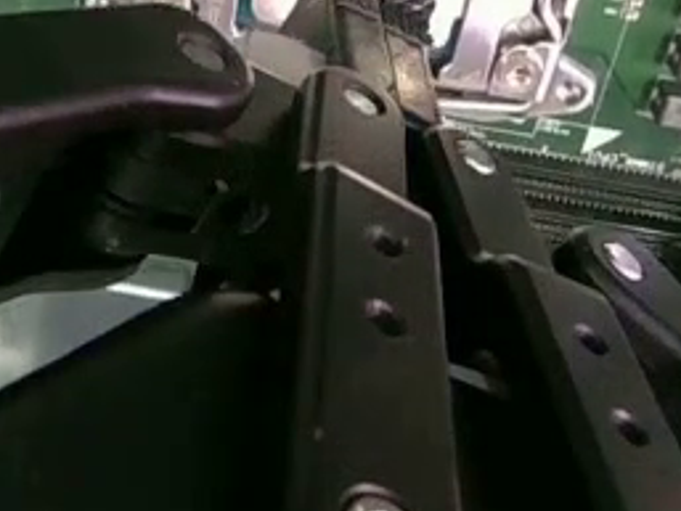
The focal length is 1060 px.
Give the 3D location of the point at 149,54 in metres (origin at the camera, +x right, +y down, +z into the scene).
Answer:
(-0.019, -0.020, 0.104)

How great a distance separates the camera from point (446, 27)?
0.197 meters

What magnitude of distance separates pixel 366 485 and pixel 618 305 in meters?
0.055

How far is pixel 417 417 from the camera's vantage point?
7.6 centimetres

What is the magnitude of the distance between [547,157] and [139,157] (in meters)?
0.134

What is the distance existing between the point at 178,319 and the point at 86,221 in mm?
25

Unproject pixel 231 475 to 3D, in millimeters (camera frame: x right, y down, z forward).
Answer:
(-8, 15, 75)

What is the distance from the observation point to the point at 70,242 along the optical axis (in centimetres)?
10.5

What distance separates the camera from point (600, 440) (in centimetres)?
8.3

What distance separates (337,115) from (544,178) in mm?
121

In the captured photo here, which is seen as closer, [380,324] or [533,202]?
[380,324]

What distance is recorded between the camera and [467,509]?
82 mm

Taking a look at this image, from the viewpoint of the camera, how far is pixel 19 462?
2.67 inches

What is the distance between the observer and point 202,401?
7.9 centimetres

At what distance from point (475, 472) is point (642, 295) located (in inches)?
1.55

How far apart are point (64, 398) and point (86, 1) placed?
0.147 metres

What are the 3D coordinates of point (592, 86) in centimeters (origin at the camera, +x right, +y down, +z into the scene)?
(5.0, -3.4, 21.0)

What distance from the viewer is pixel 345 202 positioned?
3.72 inches

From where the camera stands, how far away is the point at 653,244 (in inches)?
8.98

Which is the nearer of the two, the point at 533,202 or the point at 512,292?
the point at 512,292
